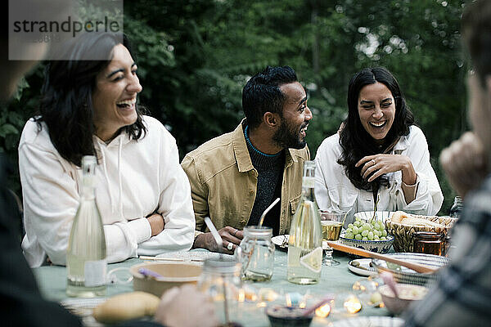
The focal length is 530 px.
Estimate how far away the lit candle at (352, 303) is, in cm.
156.5
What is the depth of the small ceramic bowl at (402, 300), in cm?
151.0
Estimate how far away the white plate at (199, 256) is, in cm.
215.6
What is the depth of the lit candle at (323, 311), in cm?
150.1
